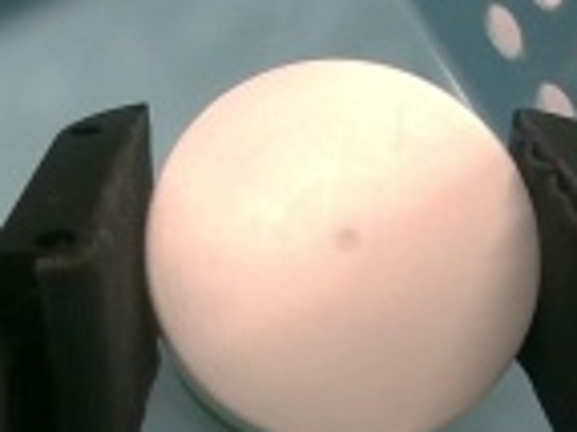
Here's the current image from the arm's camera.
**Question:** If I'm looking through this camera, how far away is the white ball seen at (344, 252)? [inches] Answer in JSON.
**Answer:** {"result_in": 3}

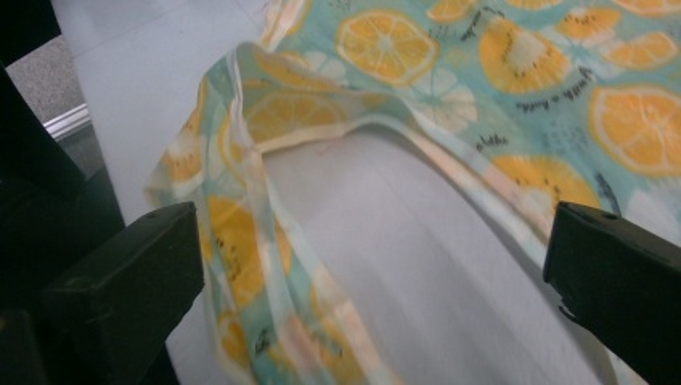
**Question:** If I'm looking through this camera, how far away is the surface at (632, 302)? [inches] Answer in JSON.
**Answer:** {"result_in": 3}

